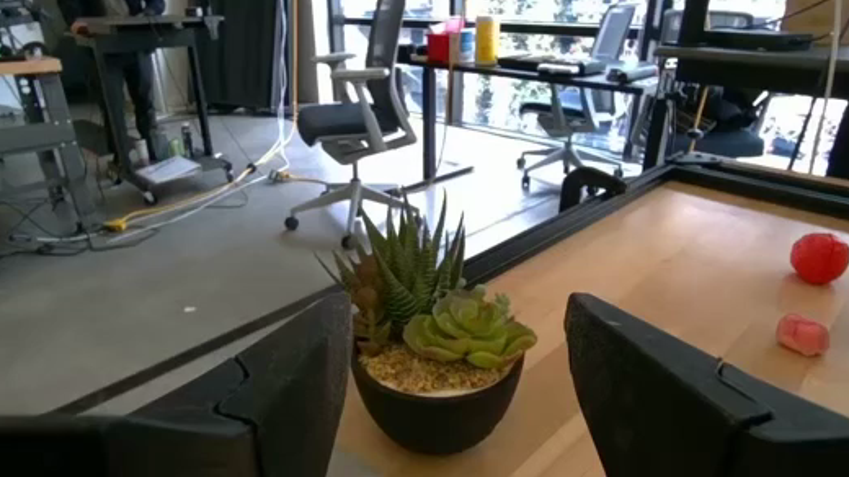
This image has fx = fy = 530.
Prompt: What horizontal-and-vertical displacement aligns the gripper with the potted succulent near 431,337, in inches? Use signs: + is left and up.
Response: (+0.0, -4.2)

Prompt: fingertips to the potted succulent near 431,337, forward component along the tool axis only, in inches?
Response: 6.6

